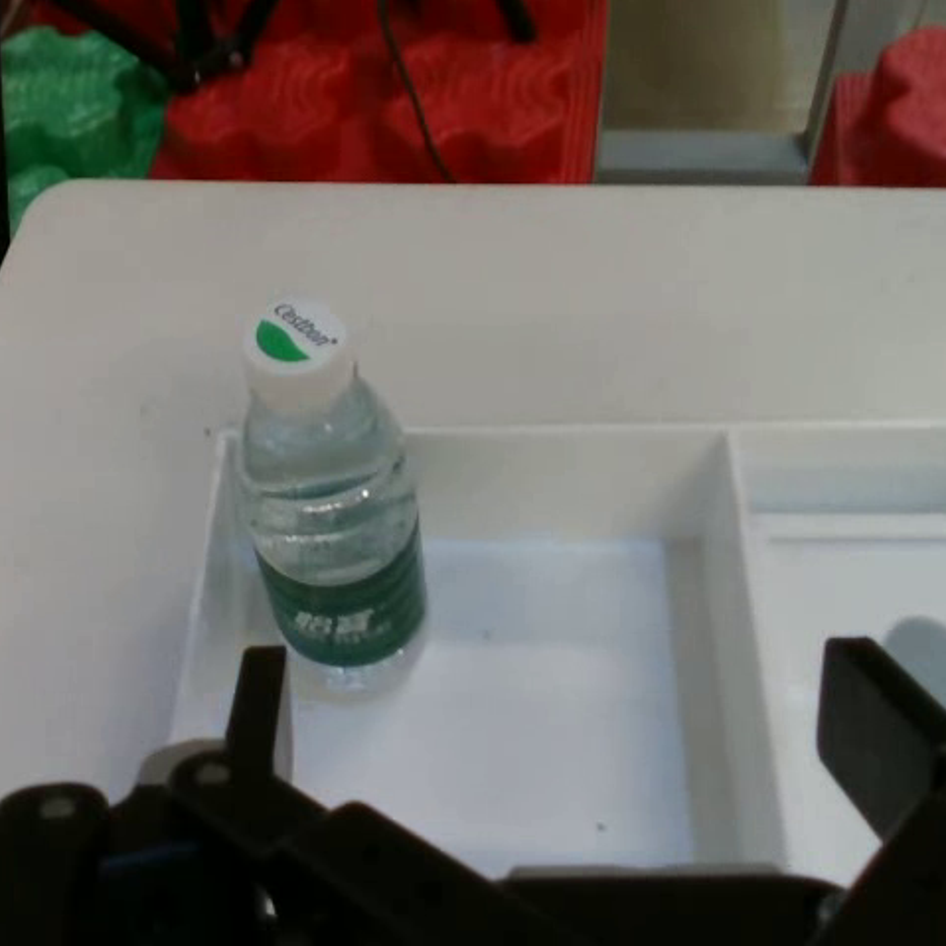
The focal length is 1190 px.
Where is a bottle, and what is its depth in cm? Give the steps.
Position in the image: (322, 473)
Edge pixels: (246, 517), (409, 475)
Apparent size = √((409 - 246)² + (517 - 475)²) = 168 px
True size ≈ 5.5 cm
Distance from the camera = focal length × true size / apparent size = 1190 × 5.5 / 168 = 39.0 cm
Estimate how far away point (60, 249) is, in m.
0.669
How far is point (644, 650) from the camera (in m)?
0.479
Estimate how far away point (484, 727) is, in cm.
46.8
